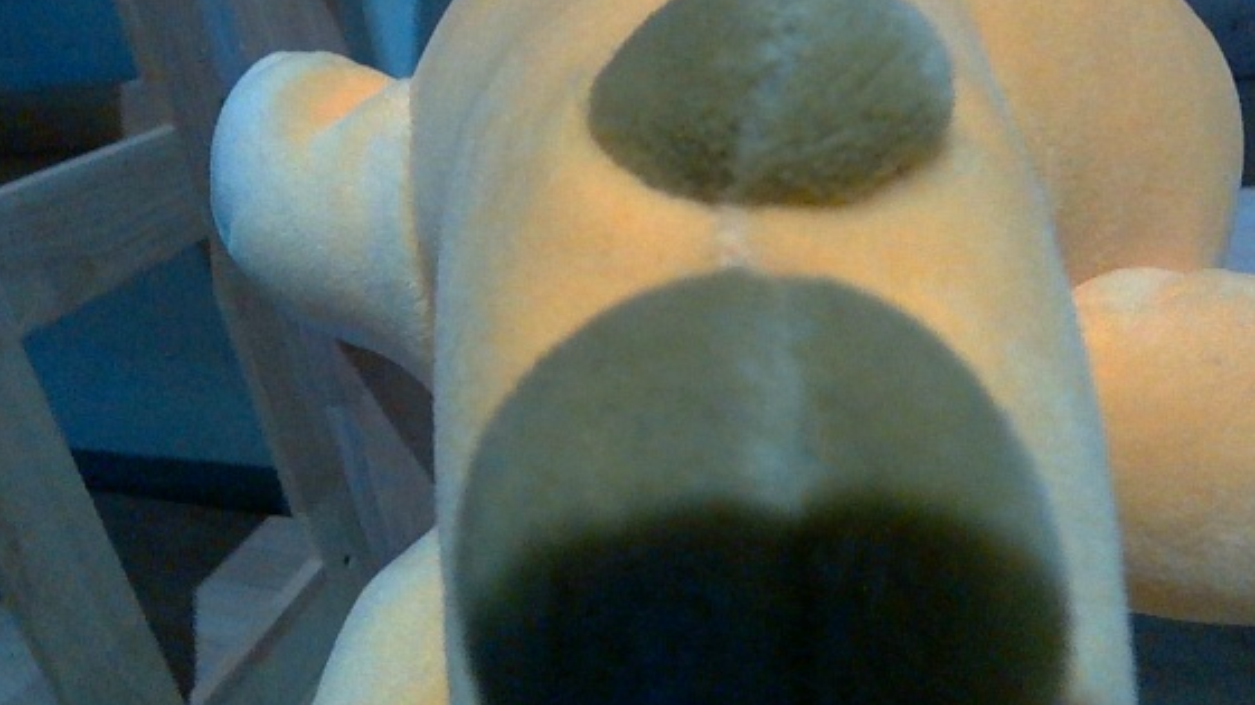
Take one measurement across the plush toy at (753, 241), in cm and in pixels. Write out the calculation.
Real size ≈ 13.9 cm
Endpoints: (227, 241), (1222, 241)
Apparent size = 1222 − 227 = 995 px
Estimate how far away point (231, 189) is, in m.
0.134
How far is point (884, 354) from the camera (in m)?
0.067
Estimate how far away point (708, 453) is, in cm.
6.4
